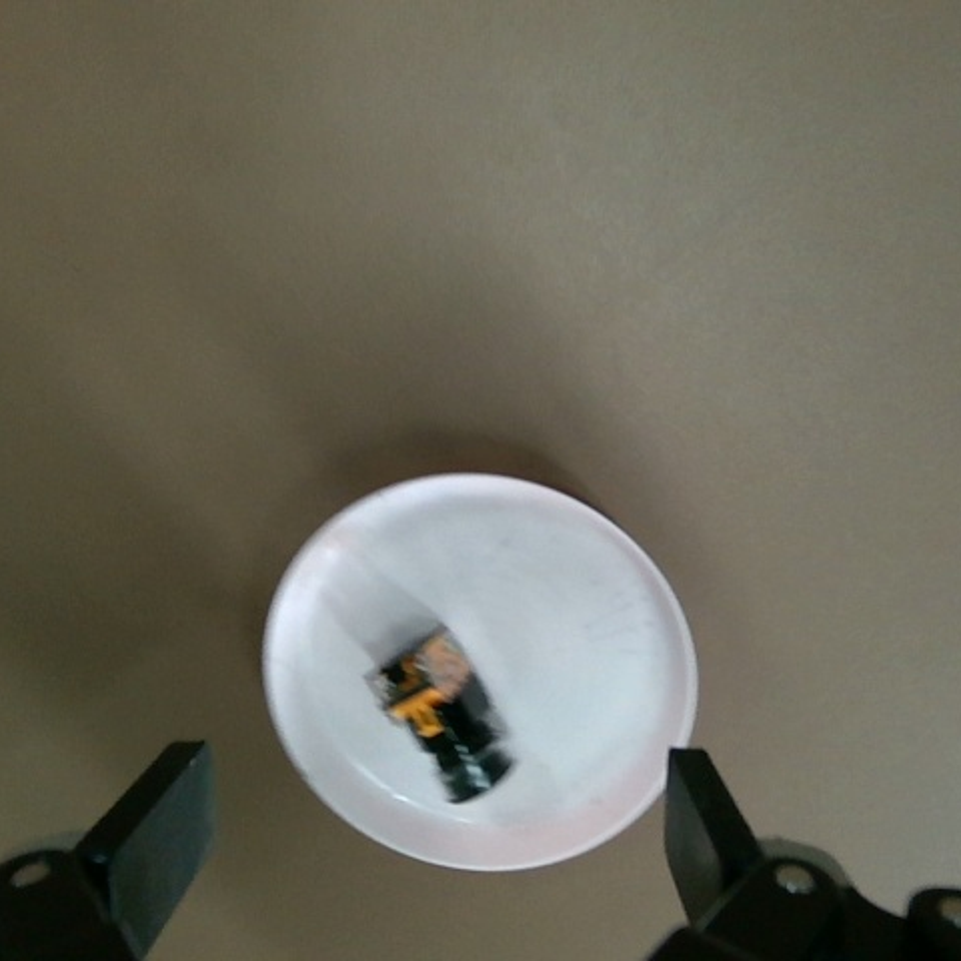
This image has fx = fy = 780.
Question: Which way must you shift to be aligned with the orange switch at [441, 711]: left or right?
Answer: left

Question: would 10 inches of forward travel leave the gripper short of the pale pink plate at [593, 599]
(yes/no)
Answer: no

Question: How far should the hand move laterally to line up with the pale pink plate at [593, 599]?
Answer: 2.1 inches to the right

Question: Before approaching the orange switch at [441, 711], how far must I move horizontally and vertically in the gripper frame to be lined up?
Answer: 0.4 inches to the left; 2.0 inches down

